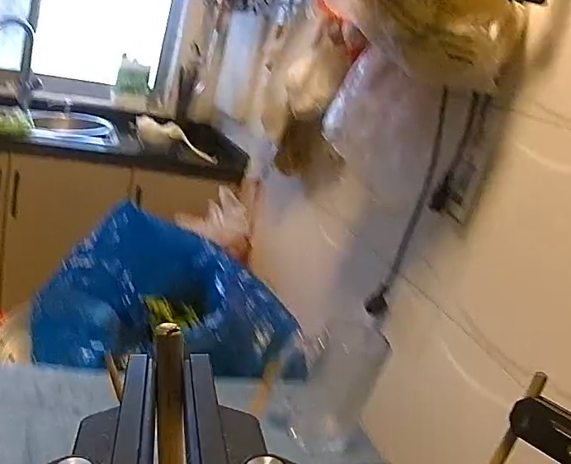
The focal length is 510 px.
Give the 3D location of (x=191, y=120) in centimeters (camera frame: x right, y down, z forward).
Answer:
(-35.8, -43.4, 191.8)

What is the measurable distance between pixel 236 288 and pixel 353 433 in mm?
317

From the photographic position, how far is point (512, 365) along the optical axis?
581 millimetres

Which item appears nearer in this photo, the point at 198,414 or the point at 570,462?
the point at 198,414

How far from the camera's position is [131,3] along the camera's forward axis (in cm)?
182.1

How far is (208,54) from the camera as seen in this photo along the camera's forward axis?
5.782 ft

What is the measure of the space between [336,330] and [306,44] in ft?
2.345

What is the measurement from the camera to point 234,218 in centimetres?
133.1

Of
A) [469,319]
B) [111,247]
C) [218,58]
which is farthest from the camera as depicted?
[218,58]

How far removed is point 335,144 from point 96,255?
0.426 metres

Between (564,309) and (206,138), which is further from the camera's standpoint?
(206,138)

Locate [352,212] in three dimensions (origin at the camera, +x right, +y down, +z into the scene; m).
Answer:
(0.131, -0.038, 0.979)

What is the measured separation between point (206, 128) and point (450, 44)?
4.710 feet

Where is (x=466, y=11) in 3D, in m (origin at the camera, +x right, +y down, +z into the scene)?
(0.236, -0.265, 0.559)

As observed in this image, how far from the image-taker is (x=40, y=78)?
1778 mm

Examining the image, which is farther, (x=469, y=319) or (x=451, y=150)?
(x=451, y=150)

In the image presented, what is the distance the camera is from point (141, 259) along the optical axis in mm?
857

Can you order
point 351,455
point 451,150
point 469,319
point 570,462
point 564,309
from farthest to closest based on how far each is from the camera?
point 451,150, point 469,319, point 351,455, point 564,309, point 570,462

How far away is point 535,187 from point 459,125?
0.171 m

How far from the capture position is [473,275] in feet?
2.213

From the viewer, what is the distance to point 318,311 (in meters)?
1.043

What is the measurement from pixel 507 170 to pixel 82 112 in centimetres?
157.5

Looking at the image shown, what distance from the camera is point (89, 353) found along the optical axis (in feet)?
2.472
